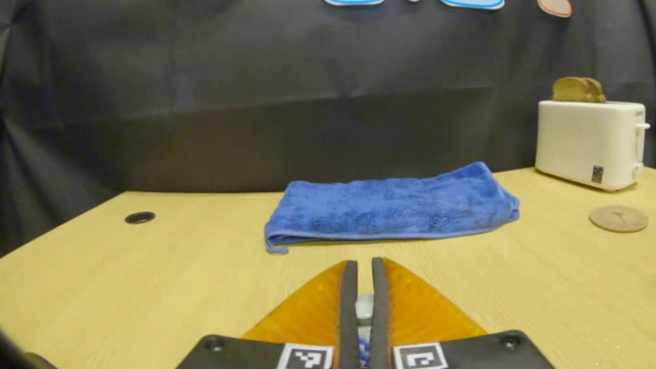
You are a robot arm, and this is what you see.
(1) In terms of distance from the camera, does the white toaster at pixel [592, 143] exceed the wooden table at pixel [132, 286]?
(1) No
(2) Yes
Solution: (2)
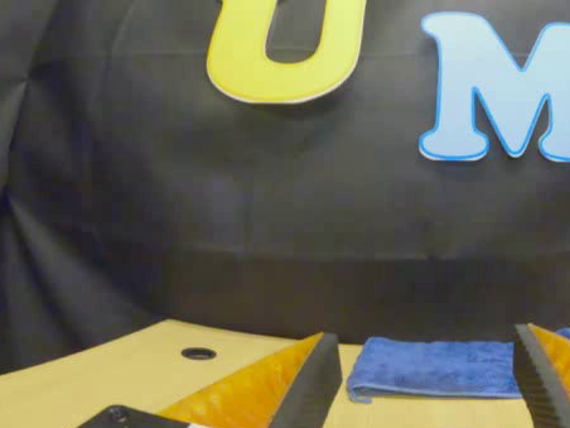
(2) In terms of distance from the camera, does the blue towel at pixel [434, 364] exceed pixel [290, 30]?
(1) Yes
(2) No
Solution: (2)
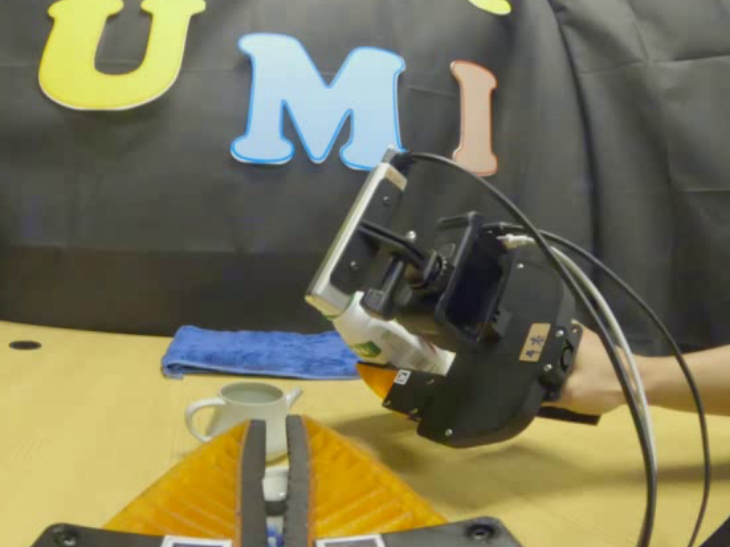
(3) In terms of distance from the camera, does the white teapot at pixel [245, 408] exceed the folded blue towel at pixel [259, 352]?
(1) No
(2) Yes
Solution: (1)
